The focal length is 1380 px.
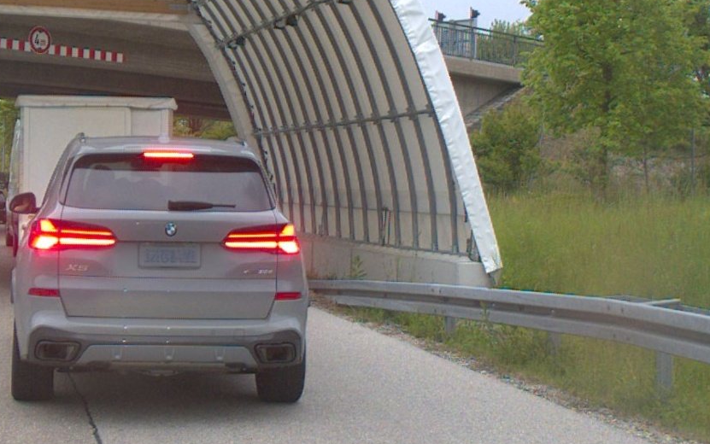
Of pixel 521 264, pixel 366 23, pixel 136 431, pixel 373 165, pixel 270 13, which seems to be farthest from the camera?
pixel 270 13

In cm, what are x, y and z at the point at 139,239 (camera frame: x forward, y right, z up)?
(845, -133, -10)

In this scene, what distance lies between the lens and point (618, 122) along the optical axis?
1033 inches

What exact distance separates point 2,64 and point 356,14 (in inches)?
1061

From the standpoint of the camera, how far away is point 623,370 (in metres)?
11.7

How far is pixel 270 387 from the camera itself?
30.9 feet

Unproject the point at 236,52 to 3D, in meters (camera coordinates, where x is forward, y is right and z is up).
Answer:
(25.72, -2.23, 3.03)

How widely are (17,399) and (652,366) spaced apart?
5.13 meters

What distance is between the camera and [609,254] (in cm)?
1580

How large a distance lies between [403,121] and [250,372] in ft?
33.3

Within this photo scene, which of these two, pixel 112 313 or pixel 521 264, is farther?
pixel 521 264

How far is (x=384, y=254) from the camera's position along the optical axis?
65.3 feet

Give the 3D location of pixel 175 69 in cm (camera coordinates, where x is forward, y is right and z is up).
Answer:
(4202, -551, 448)

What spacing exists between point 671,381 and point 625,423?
45.6 inches

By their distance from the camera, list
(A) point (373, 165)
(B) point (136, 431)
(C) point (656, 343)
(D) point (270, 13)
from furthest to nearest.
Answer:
(D) point (270, 13)
(A) point (373, 165)
(C) point (656, 343)
(B) point (136, 431)

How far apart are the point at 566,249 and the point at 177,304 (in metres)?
9.69

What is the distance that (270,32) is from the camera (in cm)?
2319

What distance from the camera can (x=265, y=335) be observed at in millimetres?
8693

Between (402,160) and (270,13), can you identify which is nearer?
(402,160)

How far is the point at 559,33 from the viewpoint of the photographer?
26.6 metres

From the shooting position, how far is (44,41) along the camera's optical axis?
38628mm

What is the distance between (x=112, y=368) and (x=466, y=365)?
396 centimetres
